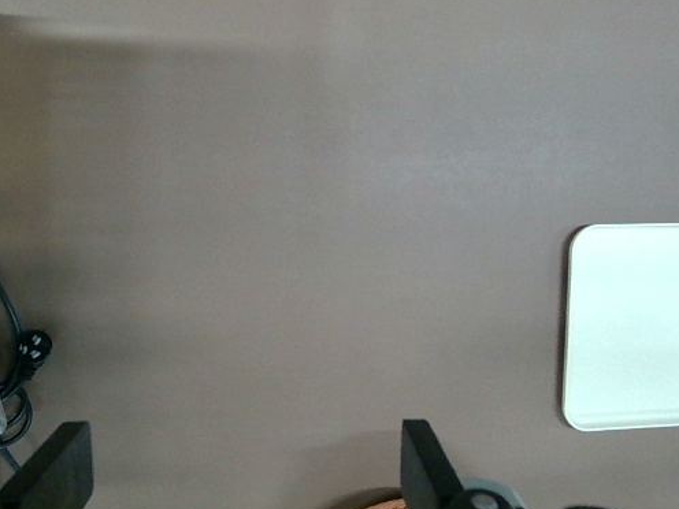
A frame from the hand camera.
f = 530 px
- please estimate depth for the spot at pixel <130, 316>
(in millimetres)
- 575 millimetres.
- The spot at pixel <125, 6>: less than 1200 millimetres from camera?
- Yes.
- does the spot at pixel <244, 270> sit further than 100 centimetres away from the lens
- No.
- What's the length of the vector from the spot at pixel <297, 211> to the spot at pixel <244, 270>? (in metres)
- 0.089 metres.
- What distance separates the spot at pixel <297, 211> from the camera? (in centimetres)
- 59.0 centimetres.
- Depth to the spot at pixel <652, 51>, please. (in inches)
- 25.0 inches.
